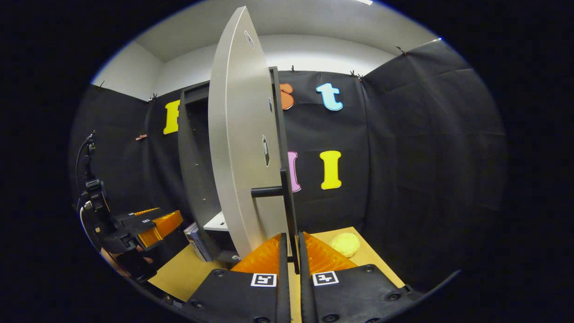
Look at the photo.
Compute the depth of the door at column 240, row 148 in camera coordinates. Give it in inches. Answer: Estimated at 5.5 in.
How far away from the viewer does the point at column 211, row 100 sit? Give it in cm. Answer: 11.3 cm, roughly.
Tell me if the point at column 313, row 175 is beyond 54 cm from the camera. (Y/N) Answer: Y
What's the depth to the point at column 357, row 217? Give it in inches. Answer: Its depth is about 44.7 in.
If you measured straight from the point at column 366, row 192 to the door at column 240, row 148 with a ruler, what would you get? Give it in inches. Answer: Just about 49.8 in.
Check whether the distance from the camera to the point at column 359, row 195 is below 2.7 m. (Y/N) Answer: Y
